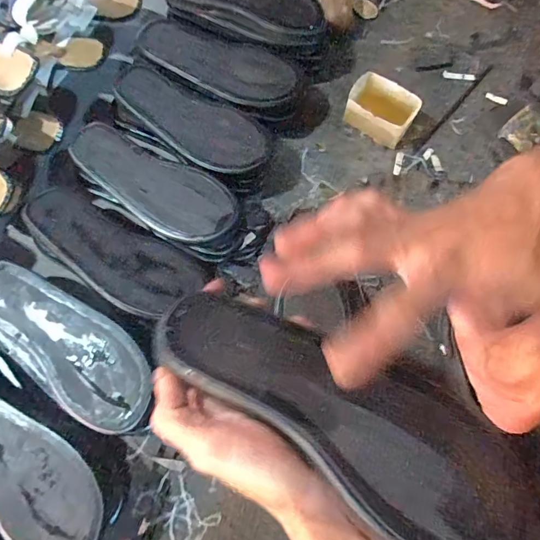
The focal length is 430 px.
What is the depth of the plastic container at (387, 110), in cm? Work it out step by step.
Opposite edges: (349, 90), (409, 128)
True size ≈ 10.7 cm
Apparent size = √((409 − 349)² + (128 − 90)²) = 71 px
Distance = focal length × true size ÷ apparent size = 430 × 10.7 ÷ 71 = 64.8 cm
